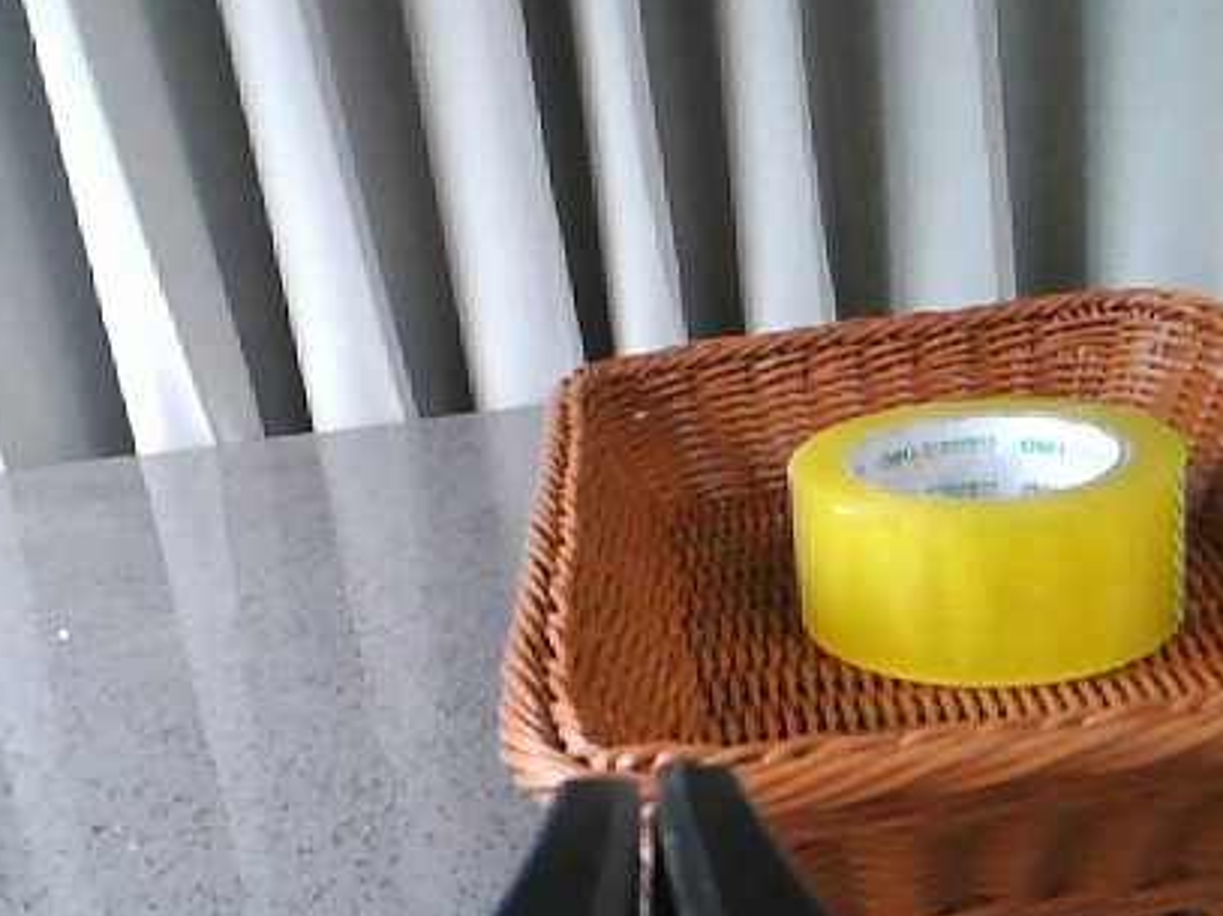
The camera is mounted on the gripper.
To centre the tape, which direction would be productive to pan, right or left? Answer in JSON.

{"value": "right"}

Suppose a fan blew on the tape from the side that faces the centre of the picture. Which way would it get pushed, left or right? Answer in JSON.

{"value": "right"}

